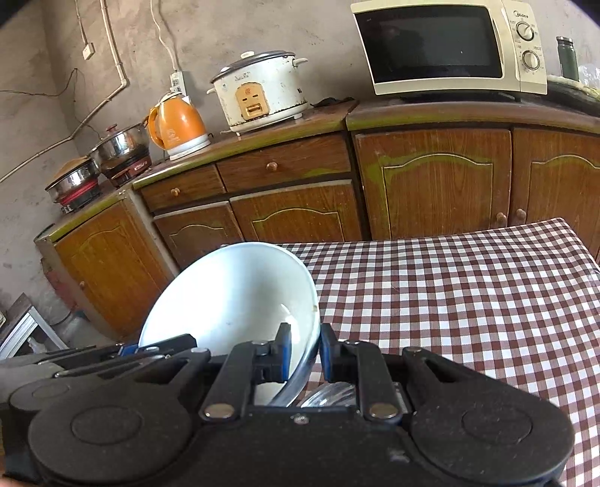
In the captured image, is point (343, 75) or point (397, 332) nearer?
point (397, 332)

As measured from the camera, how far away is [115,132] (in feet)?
2.970

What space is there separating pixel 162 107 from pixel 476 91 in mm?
979

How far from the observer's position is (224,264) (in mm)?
187

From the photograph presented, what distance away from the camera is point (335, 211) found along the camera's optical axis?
0.731 meters

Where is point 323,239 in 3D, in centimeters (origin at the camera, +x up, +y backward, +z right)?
(6.5, -79.9, 6.6)

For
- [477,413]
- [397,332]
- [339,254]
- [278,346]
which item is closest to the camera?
[477,413]

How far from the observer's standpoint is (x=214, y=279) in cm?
18.9

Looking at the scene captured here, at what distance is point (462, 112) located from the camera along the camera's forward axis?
0.456 m

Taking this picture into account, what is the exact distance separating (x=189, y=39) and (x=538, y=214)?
1.491m

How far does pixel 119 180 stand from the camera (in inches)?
38.77

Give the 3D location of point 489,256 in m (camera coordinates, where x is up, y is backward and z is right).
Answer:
(0.012, -0.449, 0.363)

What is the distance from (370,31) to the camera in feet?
1.522

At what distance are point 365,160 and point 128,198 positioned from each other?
83.8 cm

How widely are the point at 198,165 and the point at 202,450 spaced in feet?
2.731

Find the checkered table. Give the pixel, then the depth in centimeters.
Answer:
(468,299), 39.2 centimeters

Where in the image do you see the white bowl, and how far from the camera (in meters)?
[233, 295], 0.190 meters

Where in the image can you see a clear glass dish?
(330, 395)

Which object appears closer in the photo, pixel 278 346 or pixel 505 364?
pixel 278 346

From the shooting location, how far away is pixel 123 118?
1250mm
